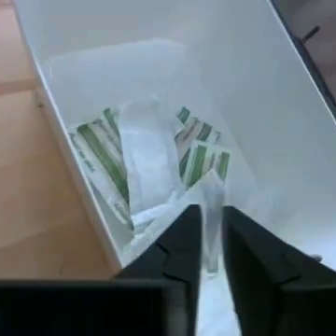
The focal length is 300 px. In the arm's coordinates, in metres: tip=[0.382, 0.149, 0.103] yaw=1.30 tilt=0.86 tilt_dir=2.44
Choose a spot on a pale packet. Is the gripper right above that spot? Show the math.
Pale packet: at (209, 216)
Where the gripper would land: (135, 256)
Offset right in the image ≈ 0.045 m
Offset up in the image ≈ 0.026 m
Image right, in the arm's axes = (cos(yaw), sin(yaw)) = (cos(1.30), sin(1.30)) = (0.267, 0.964)
Image up, in the arm's axes = (-sin(yaw), cos(yaw)) = (-0.964, 0.267)
Move = offset right × image right + offset up × image up = 0.045 × (0.267, 0.964) + 0.026 × (-0.964, 0.267) = (-0.013, 0.050) m
Target = tip + move = (0.382, 0.149) + (-0.013, 0.050) = (0.369, 0.199) m
Length of the move = √((-0.013)² + 0.050²) = 0.052 m
Lined up (within 0.02 m)? 0.052 ≥ 0.02, so no
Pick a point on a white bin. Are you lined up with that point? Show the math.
White bin: at (294, 140)
Where the gripper would land: (135, 256)
Offset right in the image ≈ 0.080 m
Offset up in the image ≈ 0.069 m
Image right, in the arm's axes = (cos(yaw), sin(yaw)) = (cos(1.30), sin(1.30)) = (0.267, 0.964)
Image up, in the arm's axes = (-sin(yaw), cos(yaw)) = (-0.964, 0.267)
Move = offset right × image right + offset up × image up = 0.080 × (0.267, 0.964) + 0.069 × (-0.964, 0.267) = (-0.045, 0.096) m
Target = tip + move = (0.382, 0.149) + (-0.045, 0.096) = (0.337, 0.245) m
Length of the move = √((-0.045)² + 0.096²) = 0.106 m
Lined up (within 0.02 m)? 0.106 ≥ 0.02, so no
